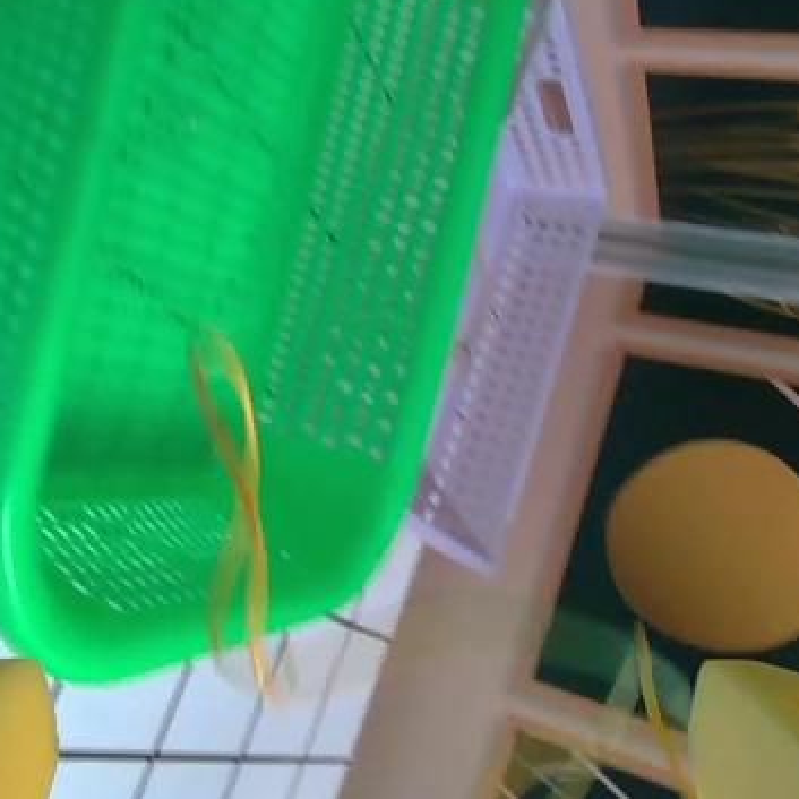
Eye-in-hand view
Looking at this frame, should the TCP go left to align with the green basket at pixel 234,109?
Yes

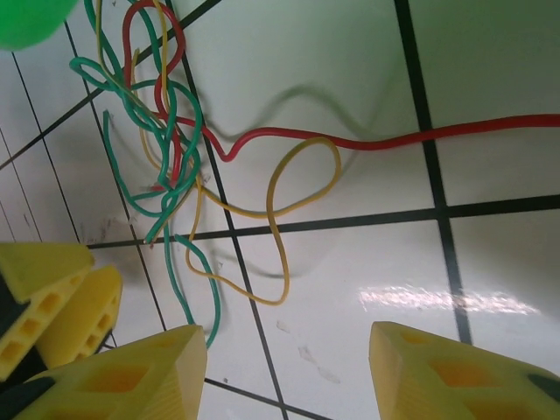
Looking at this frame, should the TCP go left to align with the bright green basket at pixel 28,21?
Yes

